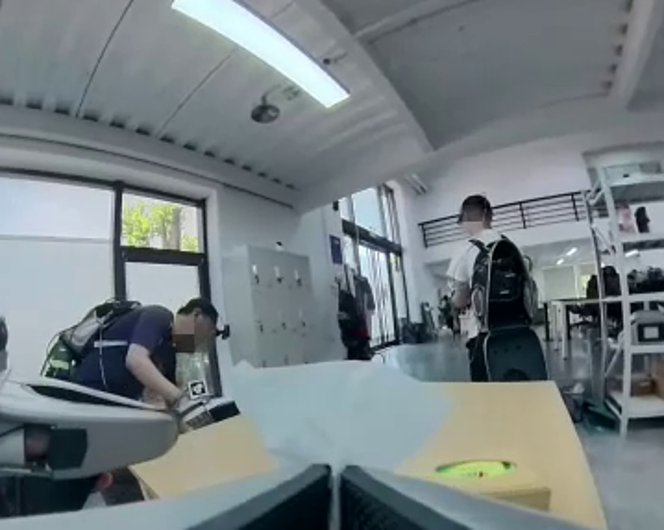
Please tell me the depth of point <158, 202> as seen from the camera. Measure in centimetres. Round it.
240
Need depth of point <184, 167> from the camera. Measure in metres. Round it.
2.31
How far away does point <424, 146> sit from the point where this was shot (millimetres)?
2512
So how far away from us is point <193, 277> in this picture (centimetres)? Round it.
255
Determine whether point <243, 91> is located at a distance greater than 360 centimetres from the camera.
no
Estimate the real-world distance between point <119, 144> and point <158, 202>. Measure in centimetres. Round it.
65
